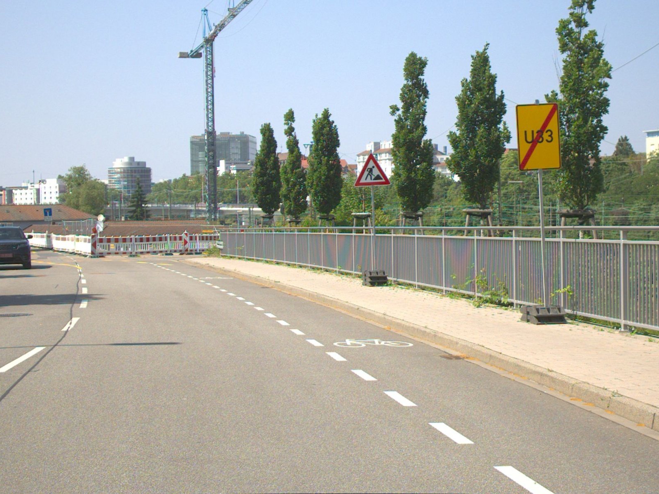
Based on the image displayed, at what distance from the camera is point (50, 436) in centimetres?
1017

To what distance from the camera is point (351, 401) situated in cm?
1212

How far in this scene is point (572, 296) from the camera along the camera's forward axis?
20.1m

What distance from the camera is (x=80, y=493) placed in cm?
795

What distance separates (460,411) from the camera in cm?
1148

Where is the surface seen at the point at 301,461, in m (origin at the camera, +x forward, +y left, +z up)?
(9.11, 0.18, -1.37)

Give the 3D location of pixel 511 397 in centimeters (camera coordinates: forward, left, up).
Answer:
(1240, -160, -132)

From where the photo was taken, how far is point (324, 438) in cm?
1006

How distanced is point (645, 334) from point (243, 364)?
515 cm

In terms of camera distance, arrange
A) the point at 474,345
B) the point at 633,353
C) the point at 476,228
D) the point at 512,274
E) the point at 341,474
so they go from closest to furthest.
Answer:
the point at 341,474, the point at 633,353, the point at 474,345, the point at 512,274, the point at 476,228

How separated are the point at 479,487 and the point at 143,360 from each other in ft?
26.3

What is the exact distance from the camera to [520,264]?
2278 cm

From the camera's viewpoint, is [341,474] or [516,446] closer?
[341,474]

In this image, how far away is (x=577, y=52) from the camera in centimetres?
2379

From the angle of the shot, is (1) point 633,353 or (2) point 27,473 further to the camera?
(1) point 633,353

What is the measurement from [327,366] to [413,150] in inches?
910

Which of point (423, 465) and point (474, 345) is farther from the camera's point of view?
point (474, 345)

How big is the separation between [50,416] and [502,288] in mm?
13703

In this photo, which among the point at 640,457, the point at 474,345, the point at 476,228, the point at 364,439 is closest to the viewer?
the point at 640,457

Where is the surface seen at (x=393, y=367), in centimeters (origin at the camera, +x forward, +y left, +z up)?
(1505, -68, -128)

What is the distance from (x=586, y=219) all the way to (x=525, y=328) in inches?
223

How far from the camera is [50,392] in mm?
12845

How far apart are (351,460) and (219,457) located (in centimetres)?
88
